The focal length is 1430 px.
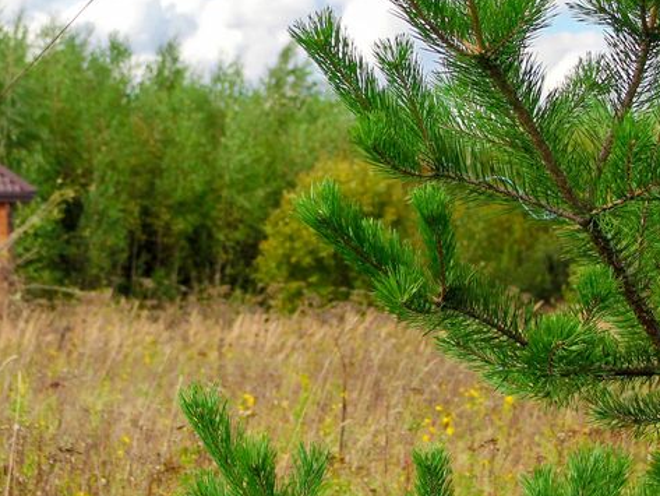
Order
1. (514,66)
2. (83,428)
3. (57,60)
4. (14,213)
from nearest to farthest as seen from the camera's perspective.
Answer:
(514,66) → (83,428) → (14,213) → (57,60)

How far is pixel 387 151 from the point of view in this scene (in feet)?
7.62

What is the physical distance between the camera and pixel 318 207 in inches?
94.0

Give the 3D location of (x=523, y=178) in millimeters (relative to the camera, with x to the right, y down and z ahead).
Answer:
(307, -113, 2334)

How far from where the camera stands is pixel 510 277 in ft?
65.9

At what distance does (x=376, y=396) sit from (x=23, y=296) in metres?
11.5

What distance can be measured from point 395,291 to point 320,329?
9.45m

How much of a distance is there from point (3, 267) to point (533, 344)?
1531cm

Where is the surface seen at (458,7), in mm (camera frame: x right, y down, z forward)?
(197, -371, 2227)

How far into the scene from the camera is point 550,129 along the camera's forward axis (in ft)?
7.49

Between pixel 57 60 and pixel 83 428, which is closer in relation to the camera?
pixel 83 428

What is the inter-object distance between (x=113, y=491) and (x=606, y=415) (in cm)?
301

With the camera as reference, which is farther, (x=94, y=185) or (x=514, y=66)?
(x=94, y=185)

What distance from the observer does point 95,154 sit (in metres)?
28.5

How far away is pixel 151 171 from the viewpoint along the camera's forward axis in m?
29.1

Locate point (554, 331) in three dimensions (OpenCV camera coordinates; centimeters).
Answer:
(36, 14, 241)

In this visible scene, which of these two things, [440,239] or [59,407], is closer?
[440,239]

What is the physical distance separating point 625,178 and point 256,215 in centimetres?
2638

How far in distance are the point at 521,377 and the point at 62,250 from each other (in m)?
25.4

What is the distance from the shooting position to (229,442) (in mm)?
2568

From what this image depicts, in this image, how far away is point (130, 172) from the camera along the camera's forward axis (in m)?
28.9

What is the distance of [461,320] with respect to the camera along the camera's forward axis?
252cm

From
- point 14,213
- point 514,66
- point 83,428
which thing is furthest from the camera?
point 14,213
